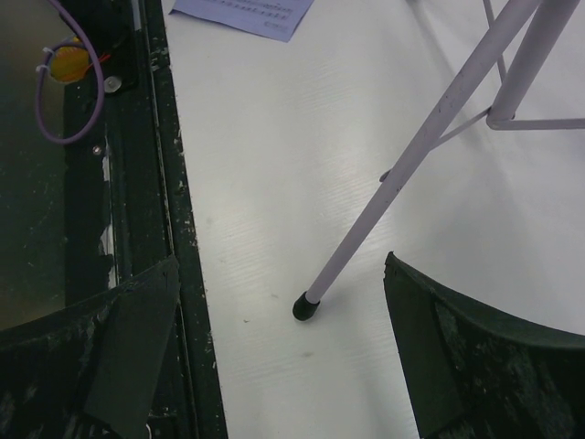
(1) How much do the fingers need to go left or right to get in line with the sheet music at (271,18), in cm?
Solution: Should be 2.3 centimeters to the left.
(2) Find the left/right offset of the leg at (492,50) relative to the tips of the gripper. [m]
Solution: 0.109 meters to the right, more or less.
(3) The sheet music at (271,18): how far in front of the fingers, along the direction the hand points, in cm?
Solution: Approximately 43.6 centimeters.
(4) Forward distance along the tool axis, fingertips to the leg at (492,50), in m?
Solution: That'd be 0.104 meters.
